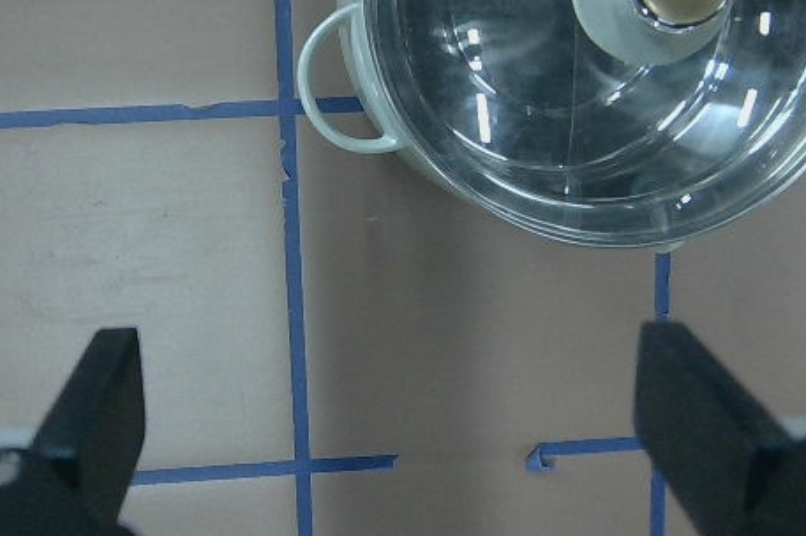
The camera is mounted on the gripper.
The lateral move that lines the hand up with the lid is 10.1 cm right.
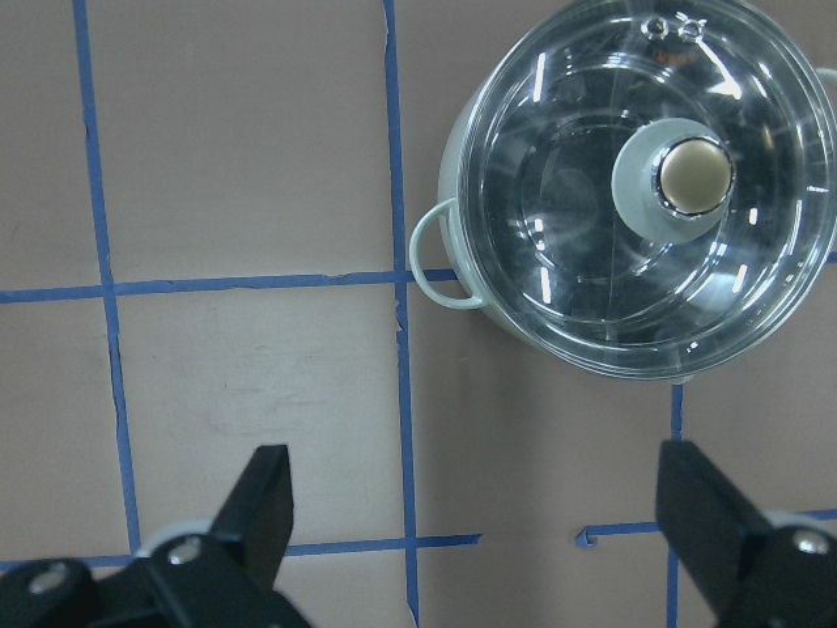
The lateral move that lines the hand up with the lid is 11.9 cm right.
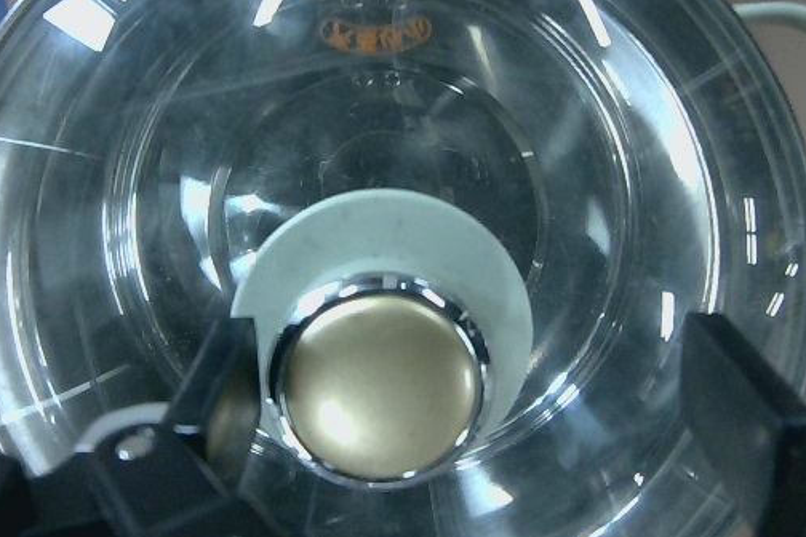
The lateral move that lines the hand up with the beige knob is 1.7 cm left.
